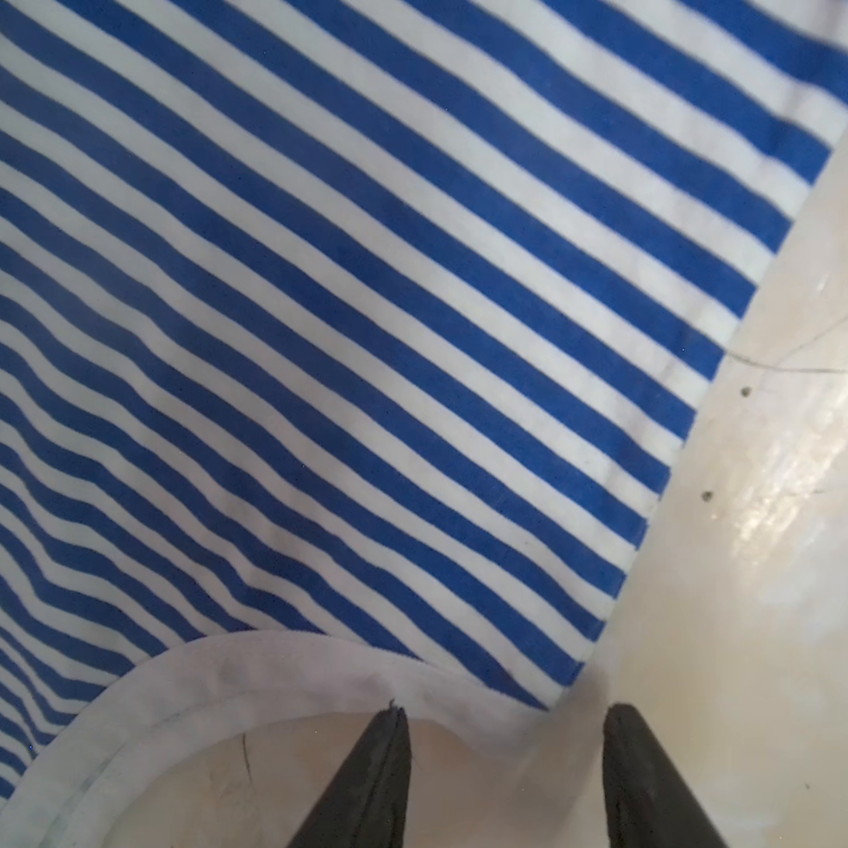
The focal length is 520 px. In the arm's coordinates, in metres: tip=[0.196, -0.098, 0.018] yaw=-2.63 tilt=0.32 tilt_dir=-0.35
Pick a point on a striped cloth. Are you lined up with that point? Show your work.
Striped cloth: pixel (246, 308)
Spot straight below the gripper: (507, 698)
Error right in the picture ≈ -0.051 m
Error up in the picture ≈ 0.073 m
Picture right, in the arm's axes = (cos(yaw), sin(yaw)) = (cos(-2.63), sin(-2.63)) = (-0.872, -0.490)
Picture up, in the arm's axes = (-sin(yaw), cos(yaw)) = (0.490, -0.872)
Move = error right * picture right + error up * picture up = -0.051 * (-0.872, -0.490) + 0.073 * (0.490, -0.872) = (0.080, -0.039) m
New position = tip + move = (0.196, -0.098) + (0.080, -0.039) = (0.276, -0.137) m
Length of the move = sqrt(0.080^2 + (-0.039)^2) = 0.089 m
Lined up (within 0.02 m)? 0.089 >= 0.02, so no
